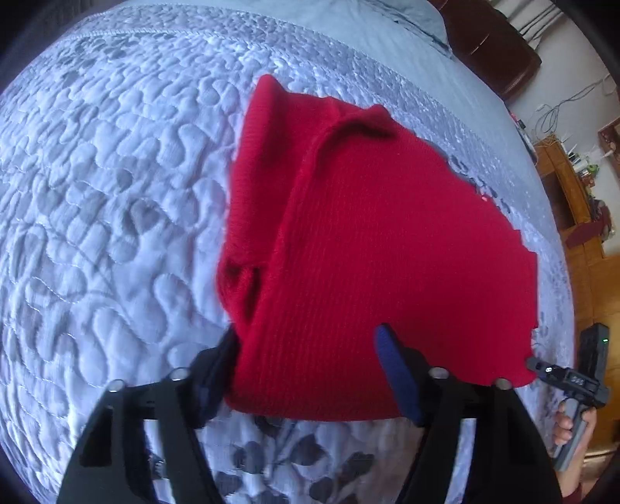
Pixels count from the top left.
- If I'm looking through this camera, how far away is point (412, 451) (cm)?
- It's roughly 13.5 cm from the lens.
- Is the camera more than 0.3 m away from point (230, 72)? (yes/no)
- no
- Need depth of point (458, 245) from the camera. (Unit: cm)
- Roughly 17.0 cm.
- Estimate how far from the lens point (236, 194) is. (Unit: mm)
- That's 124 mm.
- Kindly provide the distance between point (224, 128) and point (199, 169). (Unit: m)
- Around 0.041 m, point to point.
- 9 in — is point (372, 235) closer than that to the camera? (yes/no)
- yes
